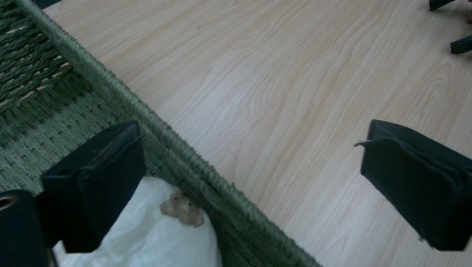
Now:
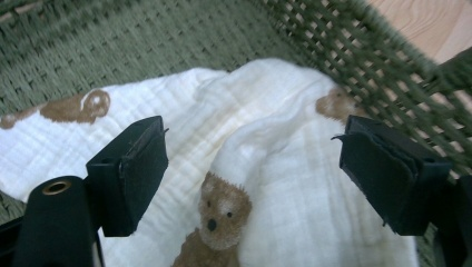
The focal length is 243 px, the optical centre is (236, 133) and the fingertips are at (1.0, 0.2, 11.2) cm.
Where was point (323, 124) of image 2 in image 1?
[168, 222]
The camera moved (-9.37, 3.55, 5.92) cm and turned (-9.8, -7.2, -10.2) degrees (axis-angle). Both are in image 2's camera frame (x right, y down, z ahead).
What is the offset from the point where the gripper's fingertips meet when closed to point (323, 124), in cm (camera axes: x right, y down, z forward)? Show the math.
Same point in image 1: (168, 222)
Lens distortion: small
Without the rotation = (168, 222) rotated by (9.8, 7.2, 10.2) degrees = (192, 166)
Shift in x = 192 - 323 = -131 px
Pixels from centre = 192 - 236 = -44 px
Depth = (focal length * move right - pixels from centre * move ahead) / shift = (243 * (-9.37) - (-44) * 5.92) / (-131) = (-2276.91 - (-260.48)) / (-131) = -2016.43 / (-131) = 15.4 cm
Right of the camera = (x - centre x) * depth / focal length = (323 - 236) * 15.4 / 243 = 5.5 cm
Down from the camera = (y - centre y) * depth / focal length = (124 - 133) * 15.4 / 243 = -0.6 cm
Offset = (right, down, depth) - fingertips = (5.5, -0.6, 15.4) - (1.0, 0.2, 11.2) = (4.5, -0.8, 4.2) cm
Between the fingers? no
